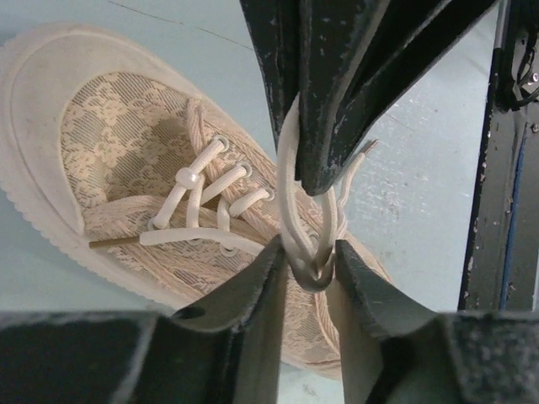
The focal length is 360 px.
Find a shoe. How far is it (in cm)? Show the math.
Location: (122, 159)
Edge pixels: (50, 241), (189, 82)
Apparent size = sqrt((189 - 50)^2 + (241 - 82)^2) = 211 px
Physical size ≈ 9.2 cm
Depth = focal length * physical size / apparent size = 360 * 9.2 / 211 = 15.7 cm
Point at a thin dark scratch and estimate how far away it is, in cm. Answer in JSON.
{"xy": [177, 23], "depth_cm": 20.9}
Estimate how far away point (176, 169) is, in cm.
17.4
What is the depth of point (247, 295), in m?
0.088
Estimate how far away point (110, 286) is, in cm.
18.8
